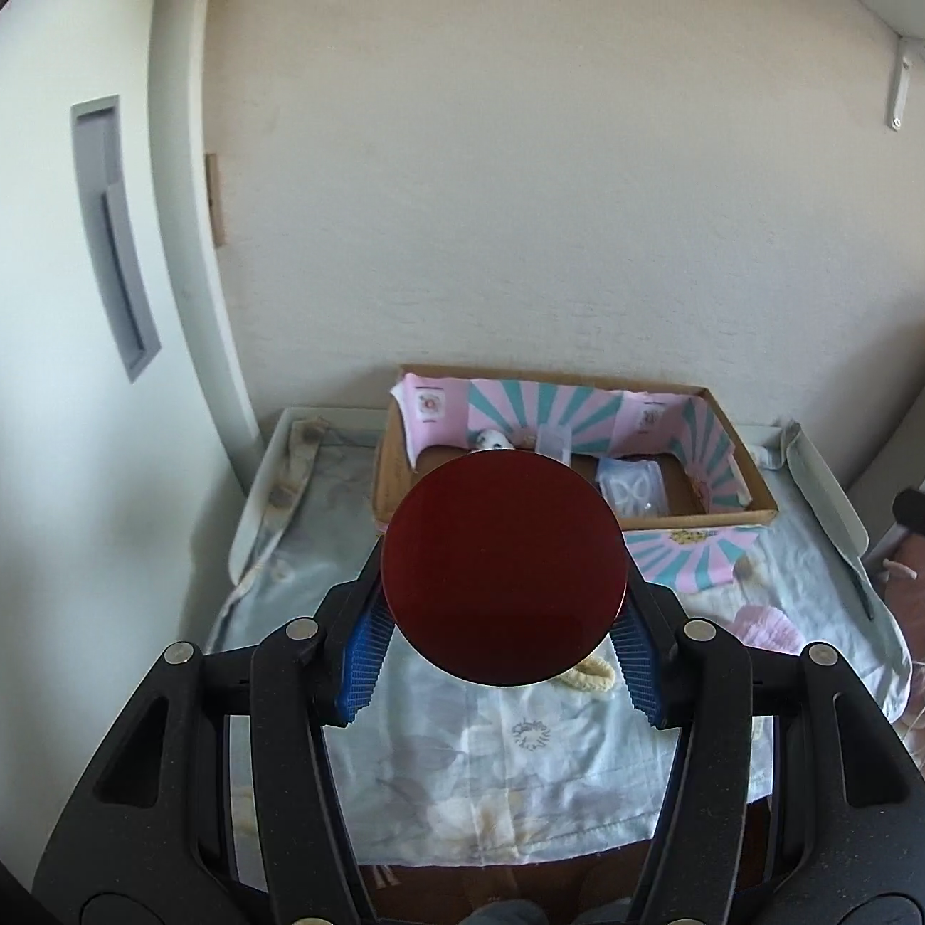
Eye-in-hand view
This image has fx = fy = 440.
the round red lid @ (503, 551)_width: 2.1 in.
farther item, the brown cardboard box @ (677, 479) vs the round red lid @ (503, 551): The brown cardboard box.
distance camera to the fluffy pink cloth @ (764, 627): 13.2 in.
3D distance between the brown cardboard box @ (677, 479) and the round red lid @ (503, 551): 15.2 in.
